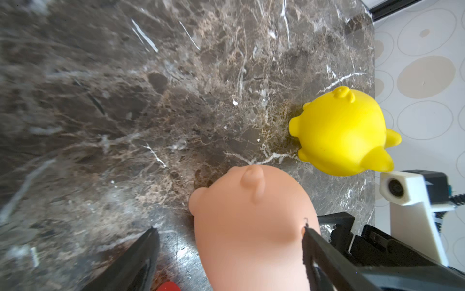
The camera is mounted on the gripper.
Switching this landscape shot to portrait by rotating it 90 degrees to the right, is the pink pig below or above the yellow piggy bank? above
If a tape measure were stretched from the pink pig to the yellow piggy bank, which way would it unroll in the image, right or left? right
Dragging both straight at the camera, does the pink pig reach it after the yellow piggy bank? no
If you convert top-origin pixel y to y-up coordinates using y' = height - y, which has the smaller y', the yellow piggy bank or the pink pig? the pink pig
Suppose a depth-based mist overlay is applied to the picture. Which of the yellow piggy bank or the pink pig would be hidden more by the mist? the yellow piggy bank
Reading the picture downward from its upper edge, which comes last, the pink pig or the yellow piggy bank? the pink pig
